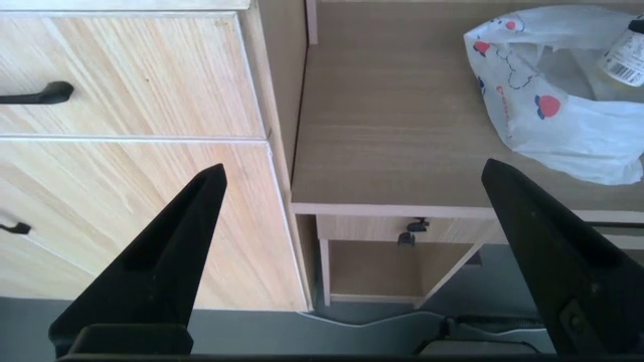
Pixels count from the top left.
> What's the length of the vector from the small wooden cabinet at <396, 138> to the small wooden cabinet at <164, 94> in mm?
Just about 301 mm.
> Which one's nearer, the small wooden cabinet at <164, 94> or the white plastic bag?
It's the small wooden cabinet.
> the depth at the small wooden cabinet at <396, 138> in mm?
463 mm.
